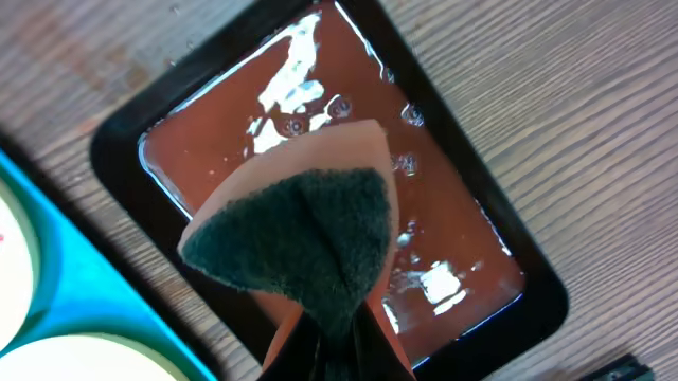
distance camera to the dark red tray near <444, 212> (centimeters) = 24
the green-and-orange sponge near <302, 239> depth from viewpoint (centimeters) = 8
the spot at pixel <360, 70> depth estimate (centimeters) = 22
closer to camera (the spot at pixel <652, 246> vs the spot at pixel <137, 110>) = spot at pixel <137, 110>
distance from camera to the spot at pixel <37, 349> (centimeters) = 24
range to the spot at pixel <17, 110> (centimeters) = 23
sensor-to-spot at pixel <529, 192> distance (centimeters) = 25
